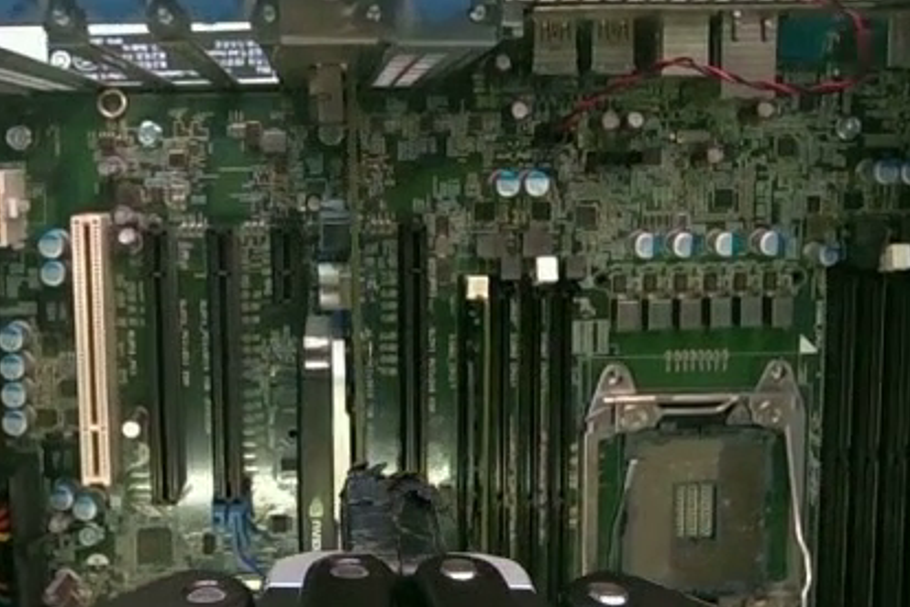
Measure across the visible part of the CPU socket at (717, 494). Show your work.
Actual span ≈ 7.6 cm
Endpoints: (583, 496), (805, 493)
Apparent span = √((805 - 583)² + (496 - 493)²) = 222 px
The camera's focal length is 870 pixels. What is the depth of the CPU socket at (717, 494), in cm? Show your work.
Distance from the camera = focal length · actual span / apparent span = 870 · 7.6 / 222 = 29.8 cm
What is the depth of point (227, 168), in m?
0.280
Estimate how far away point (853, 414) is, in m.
0.290
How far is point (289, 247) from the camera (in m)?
0.281
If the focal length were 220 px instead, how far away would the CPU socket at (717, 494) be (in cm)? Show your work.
Distance from the camera = focal length · actual span / apparent span = 220 · 7.6 / 222 = 7.5 cm
